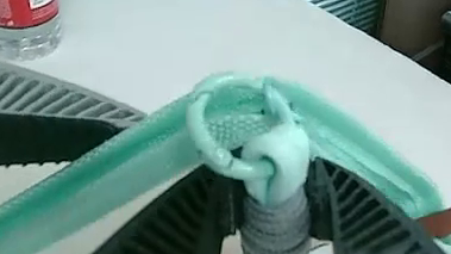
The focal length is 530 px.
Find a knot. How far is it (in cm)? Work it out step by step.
Pixel: (275, 239)
Opposite edges: (242, 246), (309, 240)
Span in the image = sqrt((309 - 242)^2 + (246 - 240)^2) = 67 px
True span ≈ 1.6 cm
Depth = focal length * true span / span in the image = 530 * 1.6 / 67 = 12.7 cm
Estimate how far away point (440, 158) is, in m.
0.435
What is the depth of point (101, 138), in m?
0.145
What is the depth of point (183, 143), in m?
0.133
